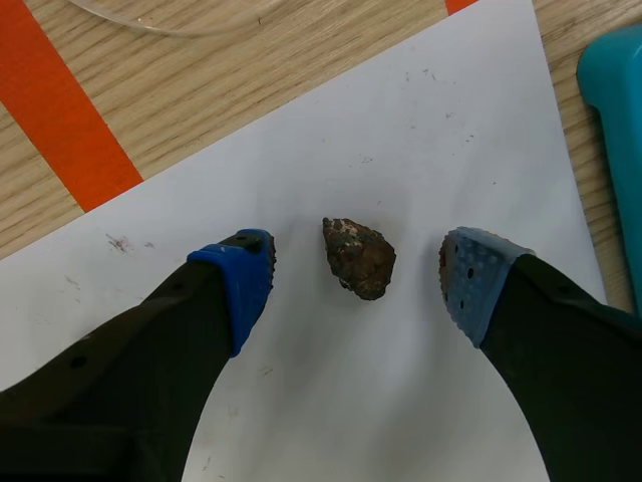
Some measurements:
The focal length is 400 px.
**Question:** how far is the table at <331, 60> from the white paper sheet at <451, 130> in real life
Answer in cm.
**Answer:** 4.0 centimeters

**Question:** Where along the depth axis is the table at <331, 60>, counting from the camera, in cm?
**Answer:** 10.7 centimeters

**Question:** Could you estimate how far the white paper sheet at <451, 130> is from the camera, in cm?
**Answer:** 11.6 centimeters

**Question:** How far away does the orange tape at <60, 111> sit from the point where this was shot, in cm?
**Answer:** 10.4 centimeters

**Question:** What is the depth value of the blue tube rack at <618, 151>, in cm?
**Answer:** 11.1 centimeters

